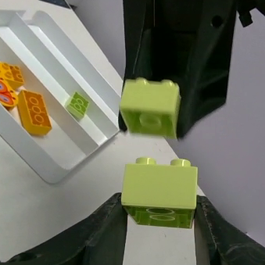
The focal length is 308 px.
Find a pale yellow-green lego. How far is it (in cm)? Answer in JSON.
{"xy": [160, 192], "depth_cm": 12.9}
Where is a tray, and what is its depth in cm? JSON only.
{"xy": [45, 167], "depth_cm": 40.3}
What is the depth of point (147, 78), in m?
0.23
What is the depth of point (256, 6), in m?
0.26
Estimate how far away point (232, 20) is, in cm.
21.1
